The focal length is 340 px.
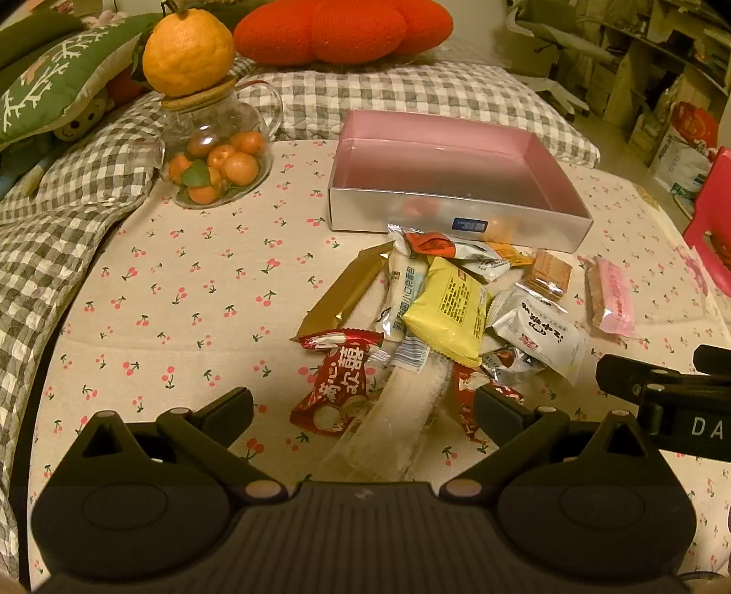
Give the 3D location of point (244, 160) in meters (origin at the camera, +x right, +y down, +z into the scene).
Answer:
(-0.127, -0.162, 0.327)

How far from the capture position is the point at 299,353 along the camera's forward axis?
0.24 m

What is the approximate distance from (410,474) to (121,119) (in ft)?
1.91

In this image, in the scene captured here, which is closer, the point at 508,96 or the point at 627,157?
the point at 508,96

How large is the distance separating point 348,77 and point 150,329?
1.331 ft

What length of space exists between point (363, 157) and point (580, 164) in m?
0.36

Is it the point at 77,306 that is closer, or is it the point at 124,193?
the point at 77,306

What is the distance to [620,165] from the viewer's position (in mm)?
1172

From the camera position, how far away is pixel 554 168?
0.33 meters

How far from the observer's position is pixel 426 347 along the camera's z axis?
0.21 meters

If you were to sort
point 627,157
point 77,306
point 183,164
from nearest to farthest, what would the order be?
point 77,306
point 183,164
point 627,157

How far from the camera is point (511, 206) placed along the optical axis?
262mm

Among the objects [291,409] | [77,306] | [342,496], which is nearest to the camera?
[342,496]

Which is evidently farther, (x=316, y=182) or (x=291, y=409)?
(x=316, y=182)

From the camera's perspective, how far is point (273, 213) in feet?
1.07

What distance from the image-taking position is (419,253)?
26.0 cm

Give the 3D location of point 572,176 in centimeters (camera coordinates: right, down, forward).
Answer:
(30.4, -19.3, 39.5)

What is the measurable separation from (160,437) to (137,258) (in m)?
0.28

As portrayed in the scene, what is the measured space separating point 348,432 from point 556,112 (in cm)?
56.4

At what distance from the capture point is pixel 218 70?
24.3cm

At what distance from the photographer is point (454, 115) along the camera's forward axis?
0.40 meters

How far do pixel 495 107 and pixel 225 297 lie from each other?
0.43 meters

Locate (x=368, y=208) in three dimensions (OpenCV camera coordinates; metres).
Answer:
(0.005, -0.087, 0.280)
